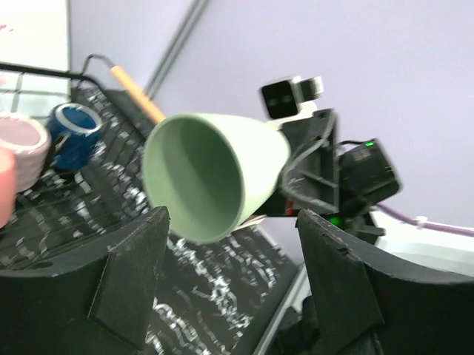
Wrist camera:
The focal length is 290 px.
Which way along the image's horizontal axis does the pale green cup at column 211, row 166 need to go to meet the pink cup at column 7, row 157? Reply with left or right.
Left.
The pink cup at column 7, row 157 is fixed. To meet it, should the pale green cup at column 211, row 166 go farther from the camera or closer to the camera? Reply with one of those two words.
Farther.
